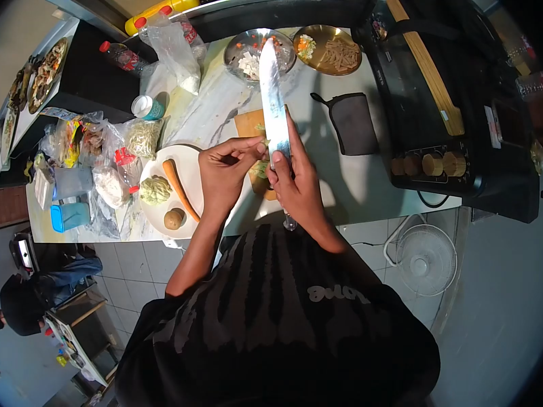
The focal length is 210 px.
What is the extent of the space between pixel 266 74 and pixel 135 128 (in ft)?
1.465

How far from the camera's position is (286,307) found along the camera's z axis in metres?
0.230

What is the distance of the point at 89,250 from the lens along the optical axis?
169.2 centimetres

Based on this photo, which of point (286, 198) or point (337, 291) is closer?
point (337, 291)

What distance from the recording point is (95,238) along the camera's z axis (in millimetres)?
593

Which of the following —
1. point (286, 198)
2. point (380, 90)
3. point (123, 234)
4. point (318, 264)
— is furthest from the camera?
point (123, 234)

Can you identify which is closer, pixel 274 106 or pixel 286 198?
pixel 274 106

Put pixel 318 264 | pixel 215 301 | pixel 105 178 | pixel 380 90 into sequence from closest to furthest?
1. pixel 215 301
2. pixel 318 264
3. pixel 380 90
4. pixel 105 178

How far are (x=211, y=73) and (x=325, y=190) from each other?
17.83 inches

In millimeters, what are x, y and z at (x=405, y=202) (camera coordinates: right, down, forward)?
(387, -5, 509)

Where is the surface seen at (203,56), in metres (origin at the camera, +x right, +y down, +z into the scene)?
(-0.190, -0.444, 0.485)

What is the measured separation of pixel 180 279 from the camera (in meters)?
0.340

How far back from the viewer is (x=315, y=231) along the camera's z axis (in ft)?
1.001

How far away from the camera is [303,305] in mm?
227

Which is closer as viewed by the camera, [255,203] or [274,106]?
[274,106]

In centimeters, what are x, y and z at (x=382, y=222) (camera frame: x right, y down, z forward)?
(84.8, 14.0, 143.1)

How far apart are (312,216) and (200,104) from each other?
44.2 centimetres

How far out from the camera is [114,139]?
0.480 meters

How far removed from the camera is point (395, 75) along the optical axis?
0.441 m

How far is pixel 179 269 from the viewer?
0.343 meters

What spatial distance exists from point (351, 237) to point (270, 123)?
136.1 centimetres

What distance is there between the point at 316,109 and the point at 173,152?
0.399 meters

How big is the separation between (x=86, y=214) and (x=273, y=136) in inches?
31.43
